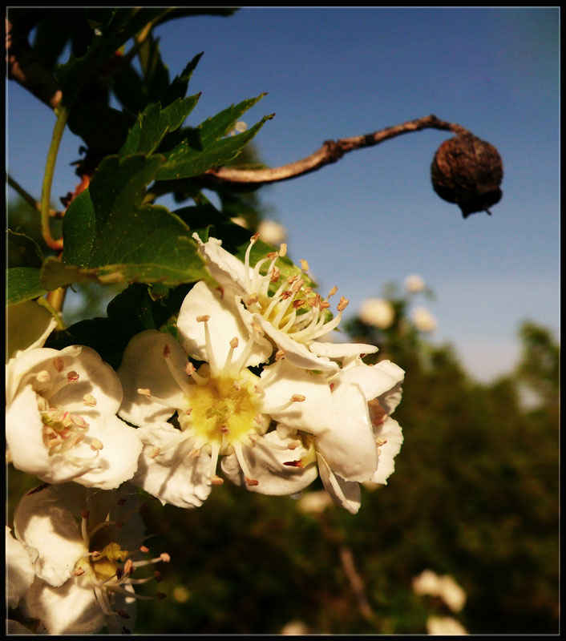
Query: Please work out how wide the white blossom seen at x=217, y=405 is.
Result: 1.6 centimeters.
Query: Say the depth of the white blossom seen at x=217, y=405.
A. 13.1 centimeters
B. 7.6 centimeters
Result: B.
